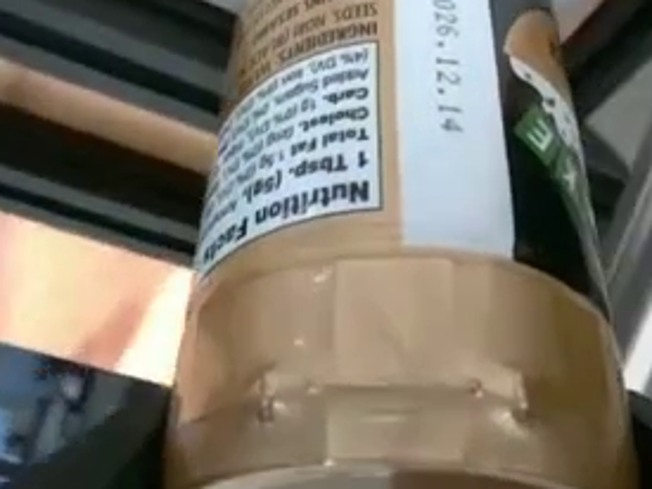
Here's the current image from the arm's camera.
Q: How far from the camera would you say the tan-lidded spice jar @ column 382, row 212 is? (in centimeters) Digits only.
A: 8.5
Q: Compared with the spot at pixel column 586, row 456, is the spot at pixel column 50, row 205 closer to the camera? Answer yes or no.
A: no
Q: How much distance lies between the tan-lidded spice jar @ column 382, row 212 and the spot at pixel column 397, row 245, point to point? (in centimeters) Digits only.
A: 0.5
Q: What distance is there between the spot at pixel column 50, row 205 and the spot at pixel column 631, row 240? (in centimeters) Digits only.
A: 15.2
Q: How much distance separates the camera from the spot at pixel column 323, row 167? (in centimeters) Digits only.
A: 9.0
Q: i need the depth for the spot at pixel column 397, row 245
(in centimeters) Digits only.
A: 8.2
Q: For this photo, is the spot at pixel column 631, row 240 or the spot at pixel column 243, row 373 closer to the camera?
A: spot at pixel column 243, row 373
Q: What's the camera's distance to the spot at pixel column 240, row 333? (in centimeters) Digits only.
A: 8.4
